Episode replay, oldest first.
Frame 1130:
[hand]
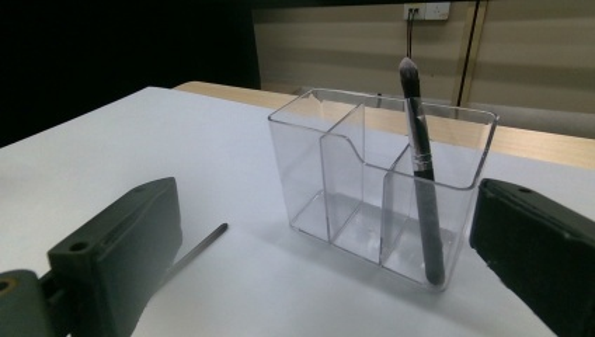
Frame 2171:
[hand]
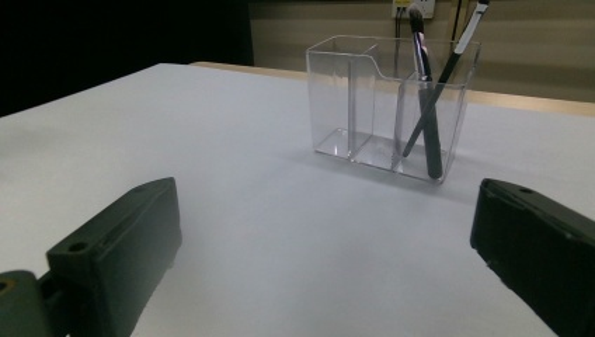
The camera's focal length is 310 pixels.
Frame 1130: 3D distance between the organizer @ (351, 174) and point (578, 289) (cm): 13
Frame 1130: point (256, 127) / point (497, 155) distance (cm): 28
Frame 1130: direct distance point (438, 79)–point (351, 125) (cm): 132
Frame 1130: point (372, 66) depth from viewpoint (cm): 146
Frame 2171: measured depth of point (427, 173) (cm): 25
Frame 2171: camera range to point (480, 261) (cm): 19
